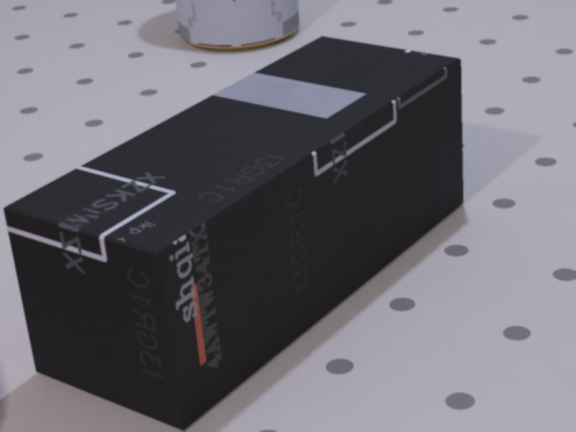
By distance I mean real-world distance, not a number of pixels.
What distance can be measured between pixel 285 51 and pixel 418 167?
25.2 centimetres

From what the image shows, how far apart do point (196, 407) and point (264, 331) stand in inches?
1.55

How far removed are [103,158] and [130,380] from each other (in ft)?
0.273

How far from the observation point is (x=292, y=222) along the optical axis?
0.444 metres

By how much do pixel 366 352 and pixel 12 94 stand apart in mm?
342

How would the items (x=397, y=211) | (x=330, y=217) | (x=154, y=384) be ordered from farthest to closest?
(x=397, y=211) → (x=330, y=217) → (x=154, y=384)

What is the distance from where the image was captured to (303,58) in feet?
1.751

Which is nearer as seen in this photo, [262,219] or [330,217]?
[262,219]

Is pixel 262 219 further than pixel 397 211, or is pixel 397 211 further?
pixel 397 211

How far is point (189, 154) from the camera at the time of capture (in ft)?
1.486

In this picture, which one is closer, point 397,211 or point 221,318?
point 221,318

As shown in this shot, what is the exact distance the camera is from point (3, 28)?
32.54 inches

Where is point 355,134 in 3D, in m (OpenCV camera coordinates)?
(0.025, -0.030, 0.466)

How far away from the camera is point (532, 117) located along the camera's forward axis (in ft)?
2.064

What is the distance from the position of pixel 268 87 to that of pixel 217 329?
0.407 feet

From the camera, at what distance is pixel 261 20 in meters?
0.740

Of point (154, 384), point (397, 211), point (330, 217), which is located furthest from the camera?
point (397, 211)

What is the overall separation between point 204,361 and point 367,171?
0.105 m

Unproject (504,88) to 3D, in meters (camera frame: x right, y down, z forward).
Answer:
(0.114, -0.067, 0.666)

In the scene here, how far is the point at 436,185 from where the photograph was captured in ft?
1.724

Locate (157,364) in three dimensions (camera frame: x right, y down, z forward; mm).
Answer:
(-42, 48, 411)

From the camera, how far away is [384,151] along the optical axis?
485 millimetres

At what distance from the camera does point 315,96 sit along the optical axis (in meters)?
0.493
